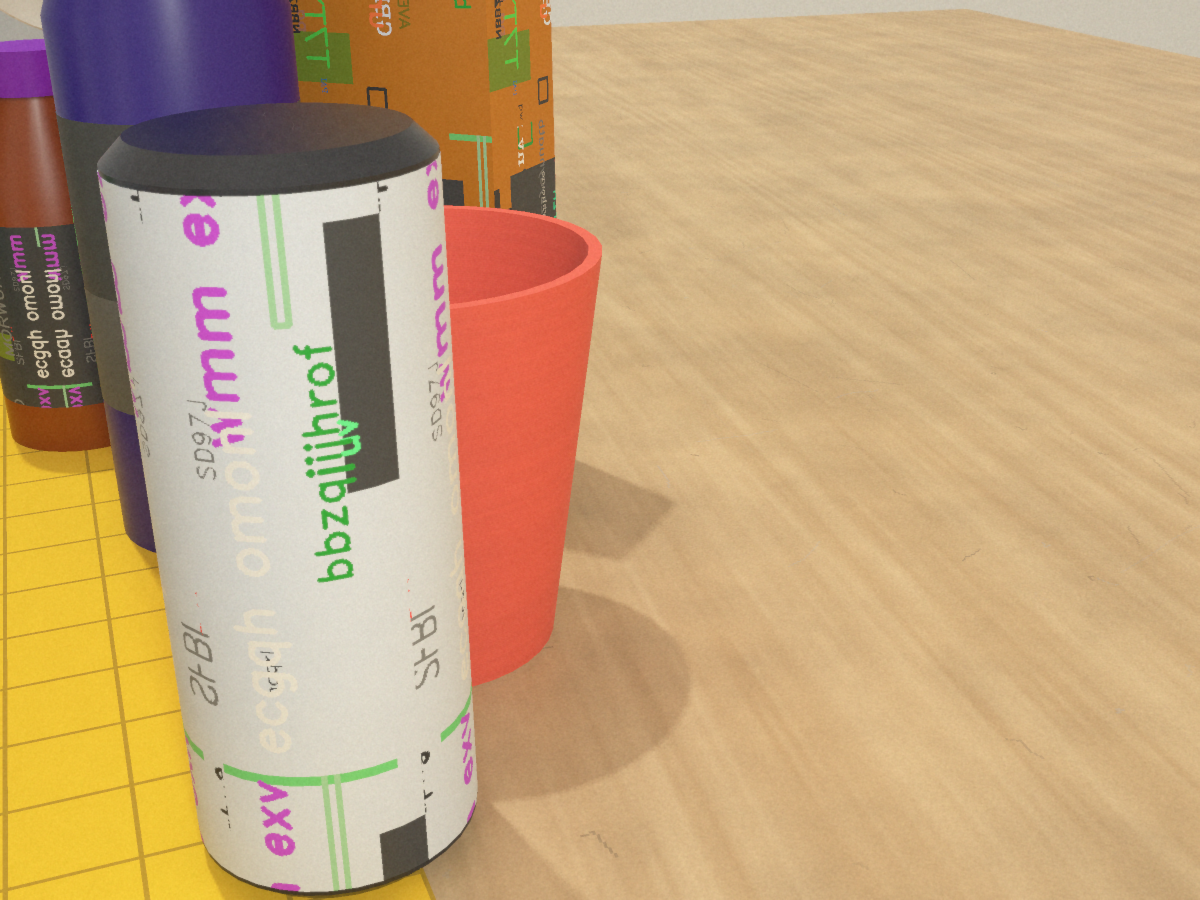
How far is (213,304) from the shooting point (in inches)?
8.13

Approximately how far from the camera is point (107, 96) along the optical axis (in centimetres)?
33.0

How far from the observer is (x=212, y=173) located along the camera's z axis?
201 millimetres

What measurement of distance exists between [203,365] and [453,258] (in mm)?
142

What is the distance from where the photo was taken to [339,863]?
247 mm

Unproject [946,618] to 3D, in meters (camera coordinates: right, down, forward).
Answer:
(0.084, 0.041, 0.343)

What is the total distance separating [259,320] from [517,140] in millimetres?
187

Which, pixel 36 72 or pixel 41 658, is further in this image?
pixel 36 72

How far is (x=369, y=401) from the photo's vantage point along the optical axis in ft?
0.714

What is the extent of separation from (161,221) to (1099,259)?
520 millimetres

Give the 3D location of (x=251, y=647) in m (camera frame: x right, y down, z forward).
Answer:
(-0.057, 0.032, 0.230)

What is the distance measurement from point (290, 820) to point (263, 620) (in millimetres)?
40

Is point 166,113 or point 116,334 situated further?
point 116,334

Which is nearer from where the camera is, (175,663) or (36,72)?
(175,663)

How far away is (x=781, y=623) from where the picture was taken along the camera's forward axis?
1.123ft

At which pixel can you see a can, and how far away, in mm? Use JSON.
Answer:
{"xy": [302, 480], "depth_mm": 218}

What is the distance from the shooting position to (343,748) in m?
0.238

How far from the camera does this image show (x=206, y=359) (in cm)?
21.0
